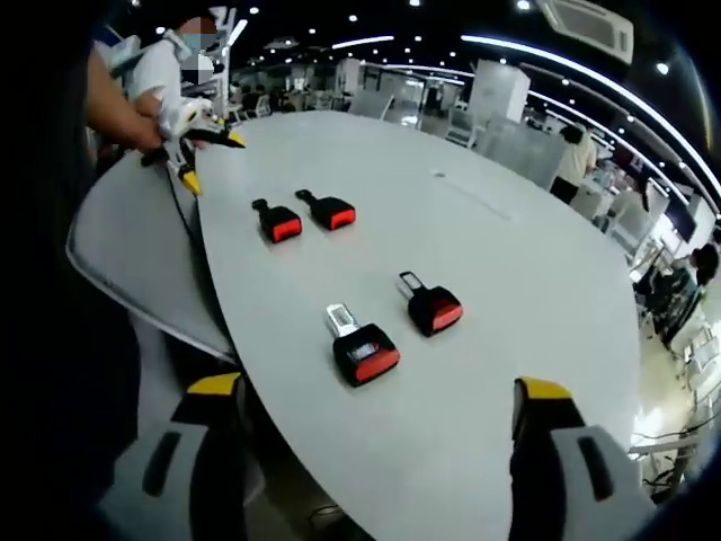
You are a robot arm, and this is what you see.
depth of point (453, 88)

Point (453, 88) sits about 360.7 cm away.

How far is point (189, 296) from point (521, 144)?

Approximately 132.2 cm.

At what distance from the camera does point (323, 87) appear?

Roughly 418.6 cm.

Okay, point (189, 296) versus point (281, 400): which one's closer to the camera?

Point (281, 400) is closer to the camera.

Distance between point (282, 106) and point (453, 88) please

365.2 cm

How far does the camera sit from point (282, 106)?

The camera is 391.8 cm from point (282, 106).

